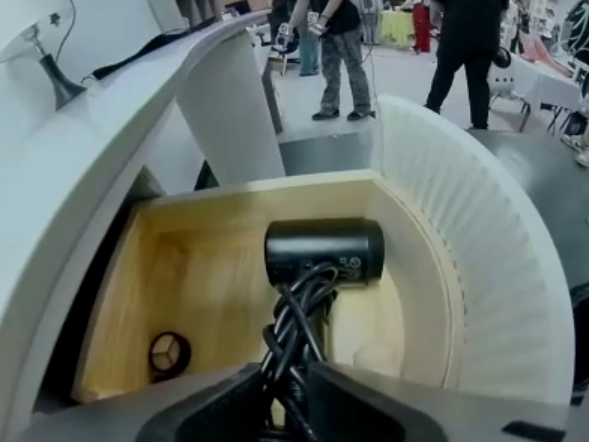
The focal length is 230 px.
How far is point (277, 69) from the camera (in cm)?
258.0
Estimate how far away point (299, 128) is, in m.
1.817
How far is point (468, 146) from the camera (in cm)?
11.2
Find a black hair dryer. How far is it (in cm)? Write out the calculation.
Position in the image: (326, 251)
Endpoints: (265, 253), (383, 250)
Apparent size = √((383 - 265)² + (253 - 250)²) = 118 px
Real size ≈ 11.7 cm
Distance = focal length · real size / apparent size = 230 · 11.7 / 118 = 22.8 cm
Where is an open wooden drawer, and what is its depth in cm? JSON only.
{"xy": [191, 292], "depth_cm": 28.8}
